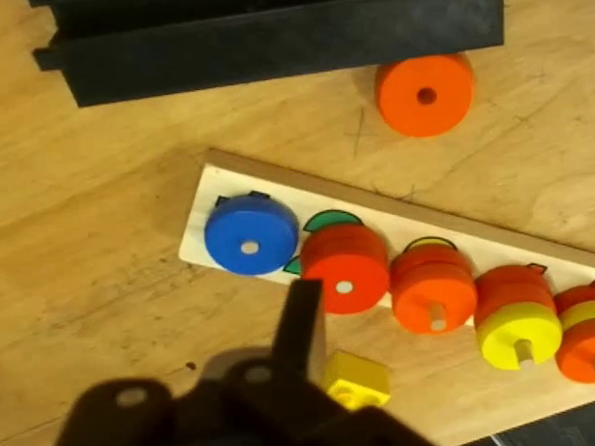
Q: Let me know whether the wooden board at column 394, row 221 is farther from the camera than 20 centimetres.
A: Yes
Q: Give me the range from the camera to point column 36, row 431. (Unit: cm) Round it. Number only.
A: 42
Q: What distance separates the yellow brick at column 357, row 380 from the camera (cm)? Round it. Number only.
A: 36
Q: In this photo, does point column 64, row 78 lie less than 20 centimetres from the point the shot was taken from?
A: No
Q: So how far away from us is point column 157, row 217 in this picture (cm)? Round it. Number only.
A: 31
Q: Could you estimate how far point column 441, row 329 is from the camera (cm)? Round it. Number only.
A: 30
